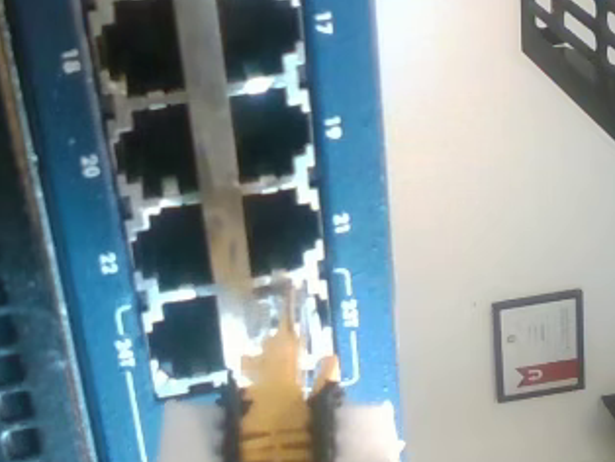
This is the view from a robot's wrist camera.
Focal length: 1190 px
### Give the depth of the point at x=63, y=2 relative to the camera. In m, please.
From the viewpoint of this photo, the point at x=63, y=2 is 0.14 metres away.

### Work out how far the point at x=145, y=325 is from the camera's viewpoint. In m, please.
Seen from the camera, the point at x=145, y=325 lies at a depth of 0.16 metres.

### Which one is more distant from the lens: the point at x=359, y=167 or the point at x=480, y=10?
Between the point at x=359, y=167 and the point at x=480, y=10, the greater distance from the camera belongs to the point at x=480, y=10.

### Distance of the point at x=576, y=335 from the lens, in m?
The point at x=576, y=335 appears at a camera distance of 4.41 metres.

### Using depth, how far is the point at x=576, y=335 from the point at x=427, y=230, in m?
The straight-line distance between the point at x=576, y=335 and the point at x=427, y=230 is 0.86 metres.

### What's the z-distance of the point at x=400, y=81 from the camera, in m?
Looking through the camera, the point at x=400, y=81 is about 3.50 metres away.

